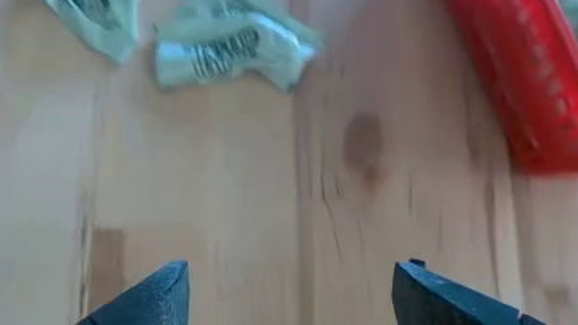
Using the packet at (x=94, y=4) as the anchor, say whether the red basket at (x=565, y=135) is right or left of it in the image.
Answer: right
Advancing 30 millimeters: do the gripper fingertips stop short of the red basket at (x=565, y=135)? (yes/no)
Answer: yes
Is the packet at (x=94, y=4) located up or down from the red basket at (x=565, y=135), as seen in the picture?
Answer: up
